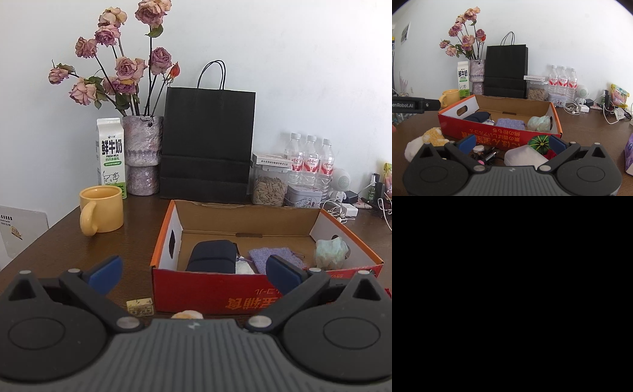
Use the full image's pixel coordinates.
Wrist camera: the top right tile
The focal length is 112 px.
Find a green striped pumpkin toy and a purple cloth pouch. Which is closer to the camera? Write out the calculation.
Green striped pumpkin toy: at (540, 144), depth ≈ 22.7 cm
Purple cloth pouch: at (510, 124), depth ≈ 36.8 cm
Comparison: 22.7 < 36.8
Closer: green striped pumpkin toy
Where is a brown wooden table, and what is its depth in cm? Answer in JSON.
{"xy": [588, 128], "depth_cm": 36.9}
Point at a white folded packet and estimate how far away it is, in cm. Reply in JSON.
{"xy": [524, 157], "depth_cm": 18.5}
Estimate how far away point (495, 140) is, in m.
0.249
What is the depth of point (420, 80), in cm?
100.1
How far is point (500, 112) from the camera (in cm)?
47.2
